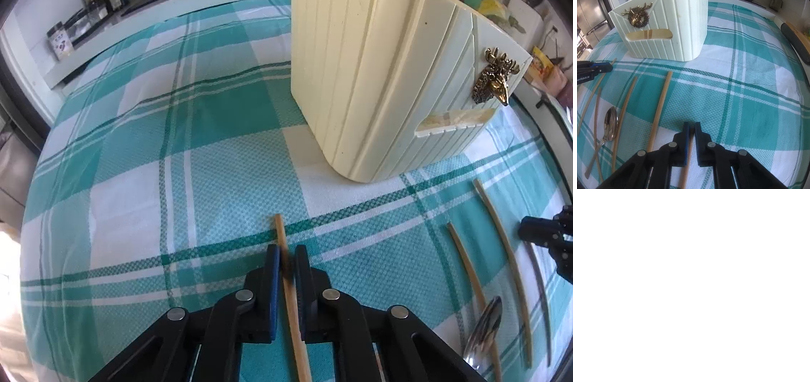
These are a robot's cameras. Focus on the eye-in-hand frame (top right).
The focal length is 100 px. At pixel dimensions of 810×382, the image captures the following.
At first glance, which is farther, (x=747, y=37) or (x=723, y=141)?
(x=747, y=37)

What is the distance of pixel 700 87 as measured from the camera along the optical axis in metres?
0.146

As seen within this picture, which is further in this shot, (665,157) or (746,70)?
(746,70)

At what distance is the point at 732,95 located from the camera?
139 mm

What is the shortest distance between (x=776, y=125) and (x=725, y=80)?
4.46 inches

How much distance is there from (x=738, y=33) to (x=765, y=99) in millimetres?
185

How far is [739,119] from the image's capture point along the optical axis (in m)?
0.124

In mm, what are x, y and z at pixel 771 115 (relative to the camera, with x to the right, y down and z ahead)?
(122, 32, 121)

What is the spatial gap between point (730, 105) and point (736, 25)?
26.1 cm

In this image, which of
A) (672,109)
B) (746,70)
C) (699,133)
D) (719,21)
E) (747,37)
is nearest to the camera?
(699,133)

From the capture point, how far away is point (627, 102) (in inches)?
5.47

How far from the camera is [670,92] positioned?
14.5 centimetres

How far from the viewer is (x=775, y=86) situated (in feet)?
0.465

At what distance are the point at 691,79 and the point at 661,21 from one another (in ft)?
0.316

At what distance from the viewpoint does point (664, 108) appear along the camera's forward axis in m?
0.134

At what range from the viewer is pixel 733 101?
13.5 centimetres

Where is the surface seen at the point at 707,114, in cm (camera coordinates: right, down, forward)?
(1.8, 2.6, 13.0)

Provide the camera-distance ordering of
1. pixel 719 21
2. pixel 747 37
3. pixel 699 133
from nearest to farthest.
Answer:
pixel 699 133 → pixel 747 37 → pixel 719 21

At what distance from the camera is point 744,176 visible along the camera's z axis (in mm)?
40

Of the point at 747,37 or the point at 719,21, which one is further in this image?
the point at 719,21

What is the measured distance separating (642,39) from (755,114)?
0.696ft

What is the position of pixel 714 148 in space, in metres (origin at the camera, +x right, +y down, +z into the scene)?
(0.016, 0.042, 0.069)
